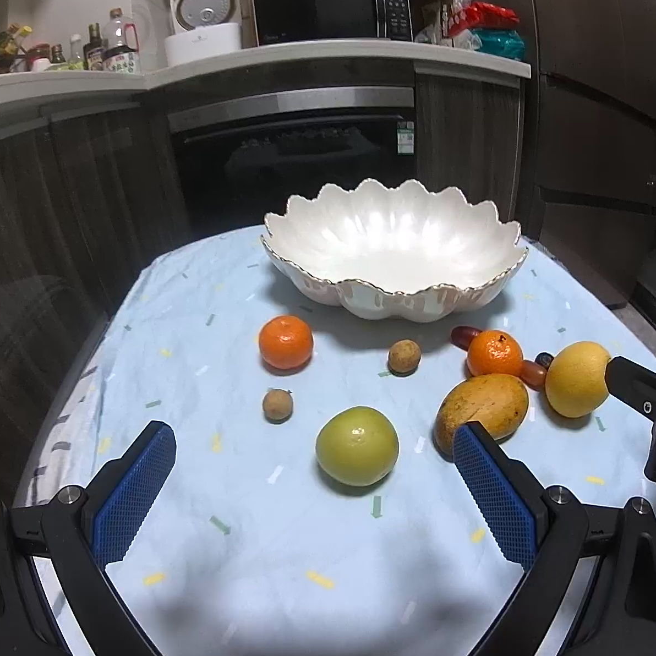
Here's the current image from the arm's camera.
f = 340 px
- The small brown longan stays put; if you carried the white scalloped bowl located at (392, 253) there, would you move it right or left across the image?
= left
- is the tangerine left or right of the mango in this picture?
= left
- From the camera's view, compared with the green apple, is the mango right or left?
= right
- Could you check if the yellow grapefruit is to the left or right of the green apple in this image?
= right
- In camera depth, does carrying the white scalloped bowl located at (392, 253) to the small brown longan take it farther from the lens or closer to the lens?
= closer
